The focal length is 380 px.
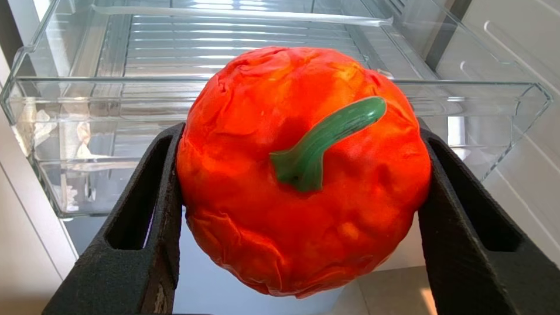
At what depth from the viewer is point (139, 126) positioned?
27.9cm

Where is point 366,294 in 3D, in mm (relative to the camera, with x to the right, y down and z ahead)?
(274, 435, 1225)

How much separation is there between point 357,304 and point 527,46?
0.99 m

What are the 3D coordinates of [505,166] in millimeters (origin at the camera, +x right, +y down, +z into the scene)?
(248, 10, 423)

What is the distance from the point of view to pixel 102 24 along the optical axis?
475mm

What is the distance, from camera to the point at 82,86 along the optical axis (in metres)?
0.26

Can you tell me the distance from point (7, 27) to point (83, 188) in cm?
28.6

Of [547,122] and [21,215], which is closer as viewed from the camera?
[547,122]

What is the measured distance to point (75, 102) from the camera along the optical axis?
26.6 cm

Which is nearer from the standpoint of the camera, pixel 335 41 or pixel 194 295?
pixel 335 41

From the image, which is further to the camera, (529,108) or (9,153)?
(9,153)

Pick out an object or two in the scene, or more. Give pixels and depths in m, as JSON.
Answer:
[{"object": "floor tiles", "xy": [388, 305], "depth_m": 1.210}, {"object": "fridge drawer", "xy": [475, 89], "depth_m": 0.351}]

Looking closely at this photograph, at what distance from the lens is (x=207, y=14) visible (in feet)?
1.71

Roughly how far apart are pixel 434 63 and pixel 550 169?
0.705 feet

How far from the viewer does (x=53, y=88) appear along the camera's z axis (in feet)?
0.83

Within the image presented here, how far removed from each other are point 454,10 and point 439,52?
57 millimetres

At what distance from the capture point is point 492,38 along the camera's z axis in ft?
1.40

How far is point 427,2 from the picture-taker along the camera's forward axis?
528 mm
